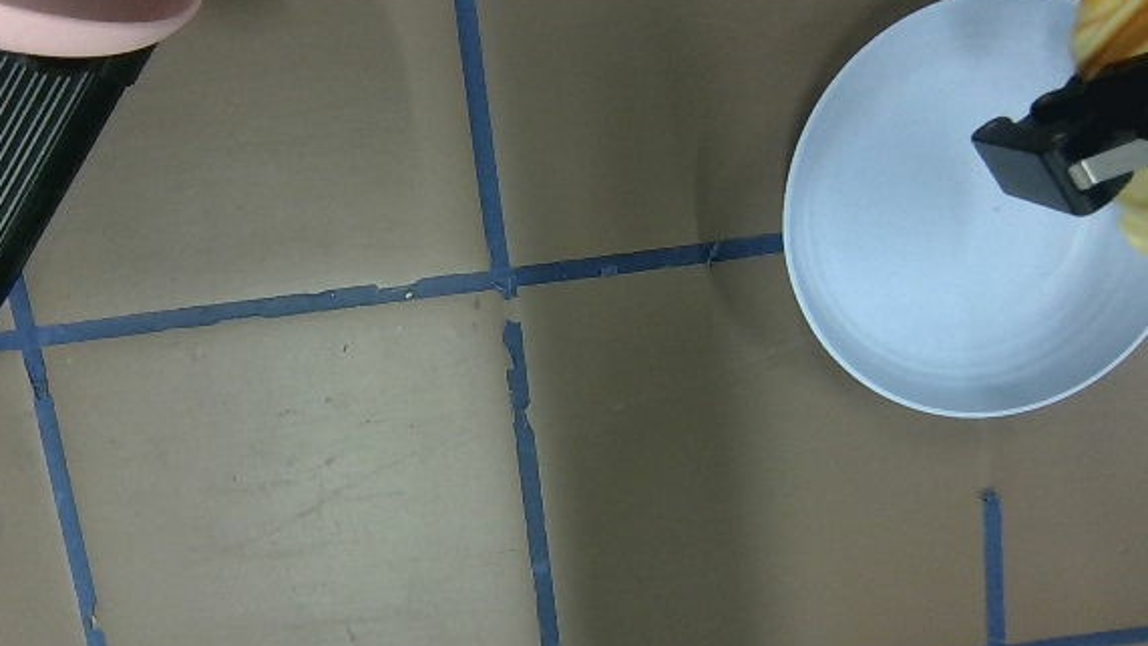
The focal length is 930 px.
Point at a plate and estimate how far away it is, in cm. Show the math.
Location: (972, 300)
Opposite edges: (899, 22), (1009, 414)
Size in the image = sqrt((1009 - 899)^2 + (414 - 22)^2) = 407 px
Physical size ≈ 19.5 cm
Distance from the camera = focal length * physical size / size in the image = 930 * 19.5 / 407 = 44.6 cm
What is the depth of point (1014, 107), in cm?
44.9
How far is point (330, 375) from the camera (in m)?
0.471
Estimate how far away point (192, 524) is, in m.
0.485
